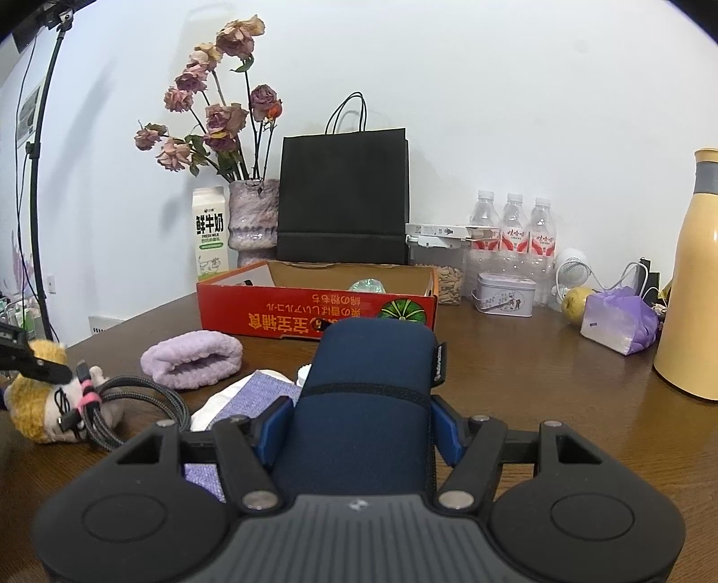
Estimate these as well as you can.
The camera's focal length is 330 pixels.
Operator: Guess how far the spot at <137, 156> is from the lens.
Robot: 78.3cm.
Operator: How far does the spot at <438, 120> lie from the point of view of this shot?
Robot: 59.9cm.
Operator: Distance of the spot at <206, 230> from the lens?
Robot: 62.2cm.
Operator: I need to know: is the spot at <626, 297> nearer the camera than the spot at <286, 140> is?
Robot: Yes.
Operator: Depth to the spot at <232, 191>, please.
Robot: 62.3cm.
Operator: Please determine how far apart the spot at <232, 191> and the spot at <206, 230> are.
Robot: 9.9cm.
